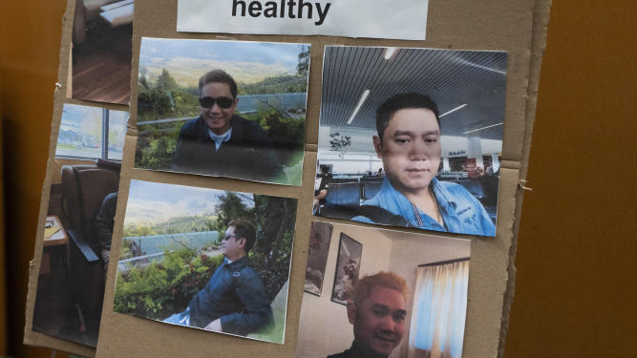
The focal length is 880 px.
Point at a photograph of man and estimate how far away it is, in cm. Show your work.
Pixel: (79, 223)
Opposite edges: (64, 338), (95, 107)
Span in pixels = √((95 − 64)² + (338 − 107)²) = 233 px
Physical span ≈ 25.6 cm
Depth = focal length × physical span / span in pixels = 880 × 25.6 / 233 = 96.7 cm
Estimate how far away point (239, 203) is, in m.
0.839
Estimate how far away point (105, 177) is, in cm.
97.1
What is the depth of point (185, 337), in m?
0.847
